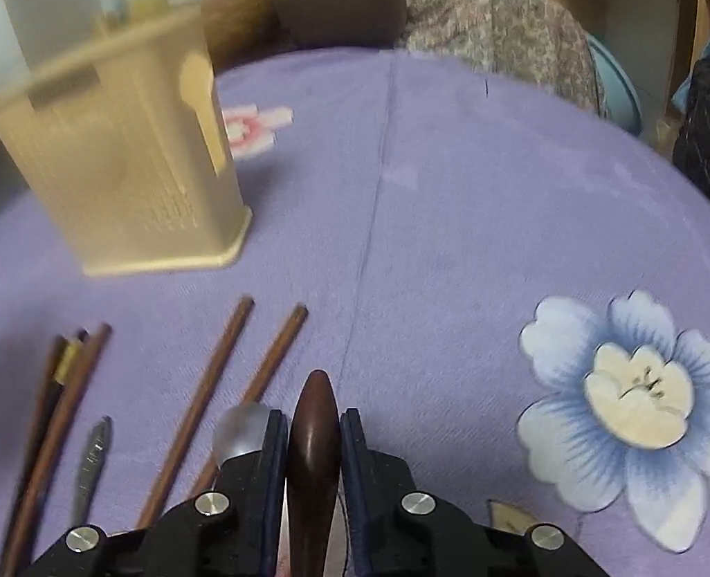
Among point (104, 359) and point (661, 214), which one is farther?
point (661, 214)

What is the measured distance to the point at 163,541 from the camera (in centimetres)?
5.8

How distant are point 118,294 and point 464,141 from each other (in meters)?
0.301

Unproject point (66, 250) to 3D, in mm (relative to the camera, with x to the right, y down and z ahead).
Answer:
(-248, -37, 307)

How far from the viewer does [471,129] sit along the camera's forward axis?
14.34 inches

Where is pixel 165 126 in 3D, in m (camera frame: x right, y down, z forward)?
(-0.097, -0.086, 0.195)

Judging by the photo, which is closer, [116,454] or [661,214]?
[116,454]

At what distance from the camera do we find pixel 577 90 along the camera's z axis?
68.0 centimetres

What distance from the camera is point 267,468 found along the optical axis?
0.086m

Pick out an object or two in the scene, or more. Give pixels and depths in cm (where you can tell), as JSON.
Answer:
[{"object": "purple floral tablecloth", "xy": [485, 200], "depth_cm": 28.5}, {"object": "grey metal handle", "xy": [93, 463], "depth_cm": 17.0}, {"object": "gold band", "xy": [66, 363]}]

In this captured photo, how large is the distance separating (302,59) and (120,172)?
40.2 centimetres

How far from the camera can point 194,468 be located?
0.556 ft

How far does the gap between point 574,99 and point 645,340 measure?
69.3 cm

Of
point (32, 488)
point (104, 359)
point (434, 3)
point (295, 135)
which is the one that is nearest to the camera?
point (32, 488)

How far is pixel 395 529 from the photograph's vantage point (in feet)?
0.231

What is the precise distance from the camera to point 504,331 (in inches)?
8.16

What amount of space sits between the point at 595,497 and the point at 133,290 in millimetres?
290

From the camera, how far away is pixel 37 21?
66.0 cm
